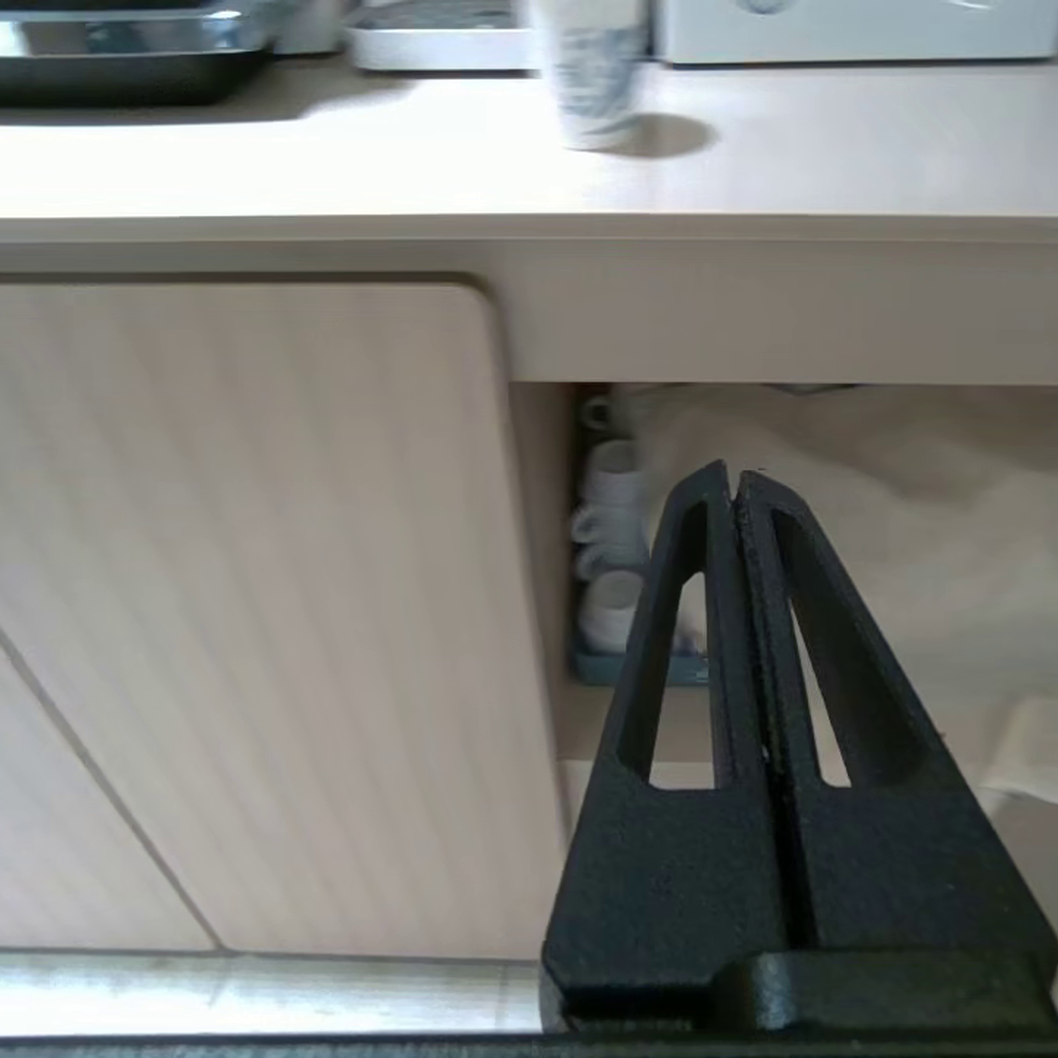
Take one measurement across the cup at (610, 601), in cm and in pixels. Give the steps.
Real size ≈ 7.3 cm
Endpoints: (596, 651), (619, 571)
Size in the image = sqrt((619 - 596)^2 + (651 - 571)^2) = 83 px
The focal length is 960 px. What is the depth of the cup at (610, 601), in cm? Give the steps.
Depth = focal length * real size / size in the image = 960 * 7.3 / 83 = 84.4 cm
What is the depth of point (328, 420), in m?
0.56
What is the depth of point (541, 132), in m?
0.57
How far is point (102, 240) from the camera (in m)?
0.49
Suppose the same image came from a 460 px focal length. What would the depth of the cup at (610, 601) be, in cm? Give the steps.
Depth = focal length * real size / size in the image = 460 * 7.3 / 83 = 40.5 cm
